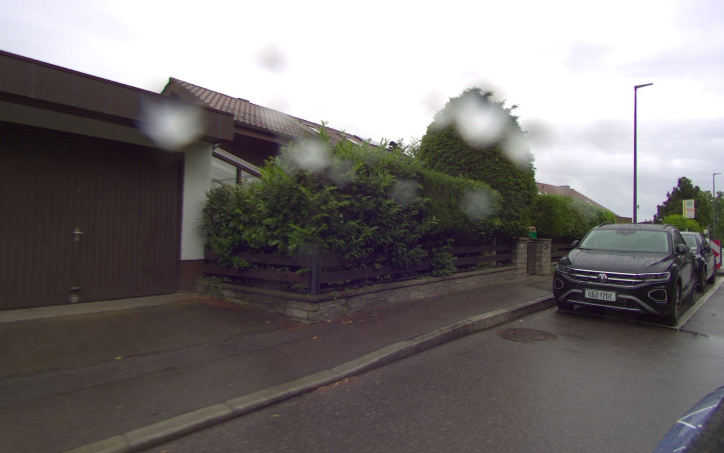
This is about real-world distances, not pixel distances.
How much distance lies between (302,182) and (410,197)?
2.13 meters

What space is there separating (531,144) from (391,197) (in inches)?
234

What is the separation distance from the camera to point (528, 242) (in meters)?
12.0

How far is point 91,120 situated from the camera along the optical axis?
19.1 ft

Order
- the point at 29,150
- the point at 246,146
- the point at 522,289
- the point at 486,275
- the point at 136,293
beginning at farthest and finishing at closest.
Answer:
the point at 246,146 > the point at 486,275 > the point at 522,289 > the point at 136,293 > the point at 29,150

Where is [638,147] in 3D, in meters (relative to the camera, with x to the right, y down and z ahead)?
(12.81, -3.54, 18.94)

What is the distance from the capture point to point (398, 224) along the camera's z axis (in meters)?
6.96

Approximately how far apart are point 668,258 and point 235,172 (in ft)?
24.7

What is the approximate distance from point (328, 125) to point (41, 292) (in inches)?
174

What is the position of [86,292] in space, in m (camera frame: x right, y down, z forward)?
(-3.87, 0.89, 5.77)

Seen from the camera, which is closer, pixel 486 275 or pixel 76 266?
pixel 76 266

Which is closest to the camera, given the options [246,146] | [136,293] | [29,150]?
[29,150]

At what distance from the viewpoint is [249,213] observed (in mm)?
6373

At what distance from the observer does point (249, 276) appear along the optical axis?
6.62 metres

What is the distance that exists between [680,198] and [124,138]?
1699 inches

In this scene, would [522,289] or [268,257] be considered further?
[522,289]

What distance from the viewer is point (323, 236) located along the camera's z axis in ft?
19.5

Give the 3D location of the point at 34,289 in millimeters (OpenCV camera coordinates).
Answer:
(-4237, 782, 5307)

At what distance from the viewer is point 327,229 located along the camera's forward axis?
19.7 feet

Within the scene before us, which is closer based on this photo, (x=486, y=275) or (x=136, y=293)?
(x=136, y=293)

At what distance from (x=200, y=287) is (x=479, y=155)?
6.38 metres

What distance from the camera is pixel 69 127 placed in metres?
5.61

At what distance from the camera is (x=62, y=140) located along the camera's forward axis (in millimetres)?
5542
